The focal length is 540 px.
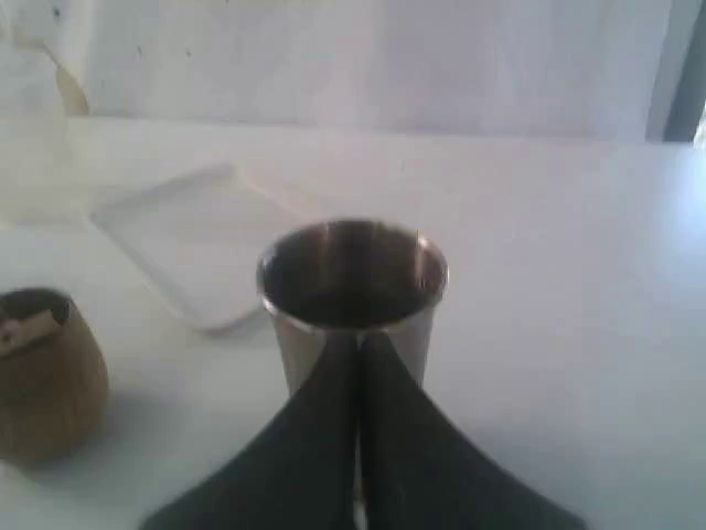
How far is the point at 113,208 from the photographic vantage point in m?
0.57

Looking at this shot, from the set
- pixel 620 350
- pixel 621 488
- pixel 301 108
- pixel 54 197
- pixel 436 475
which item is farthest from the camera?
pixel 301 108

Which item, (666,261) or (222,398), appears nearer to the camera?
(222,398)

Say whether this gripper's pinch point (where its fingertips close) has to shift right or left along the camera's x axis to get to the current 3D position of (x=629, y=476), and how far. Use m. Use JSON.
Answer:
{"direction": "right", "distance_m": 0.147}

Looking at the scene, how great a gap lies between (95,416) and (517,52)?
1.972 ft

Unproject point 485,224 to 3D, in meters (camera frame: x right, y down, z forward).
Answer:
(0.132, -0.016, 0.534)

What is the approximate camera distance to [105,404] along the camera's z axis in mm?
331

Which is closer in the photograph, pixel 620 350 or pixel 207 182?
pixel 620 350

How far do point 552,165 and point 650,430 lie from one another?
39.6 cm

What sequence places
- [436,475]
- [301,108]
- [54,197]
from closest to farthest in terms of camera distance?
[436,475]
[54,197]
[301,108]

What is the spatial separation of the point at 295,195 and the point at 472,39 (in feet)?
0.99

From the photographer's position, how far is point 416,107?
729 mm

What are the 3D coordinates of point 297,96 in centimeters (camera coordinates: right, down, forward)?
(-7.4, -19.7, 74.7)

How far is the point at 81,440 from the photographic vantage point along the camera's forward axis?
1.026ft

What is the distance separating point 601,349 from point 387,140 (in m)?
0.42

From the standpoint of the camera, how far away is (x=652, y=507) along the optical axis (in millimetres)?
278

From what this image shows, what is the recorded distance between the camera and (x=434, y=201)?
57.9cm

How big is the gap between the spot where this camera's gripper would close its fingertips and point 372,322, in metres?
0.20

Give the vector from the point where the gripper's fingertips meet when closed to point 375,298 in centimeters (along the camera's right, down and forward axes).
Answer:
(1.2, -0.1, 18.9)

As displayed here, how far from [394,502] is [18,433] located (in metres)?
0.29

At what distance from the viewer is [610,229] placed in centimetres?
52.2

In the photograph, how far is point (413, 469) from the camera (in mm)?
68

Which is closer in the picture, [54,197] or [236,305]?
[236,305]

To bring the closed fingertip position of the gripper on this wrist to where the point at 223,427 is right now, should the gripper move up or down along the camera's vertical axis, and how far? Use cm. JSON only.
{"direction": "down", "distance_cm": 7.9}

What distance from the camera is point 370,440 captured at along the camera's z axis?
3.45 inches

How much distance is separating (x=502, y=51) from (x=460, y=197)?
8.57 inches

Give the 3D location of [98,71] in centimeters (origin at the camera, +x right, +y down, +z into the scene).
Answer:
(-35.6, -23.8, 77.3)
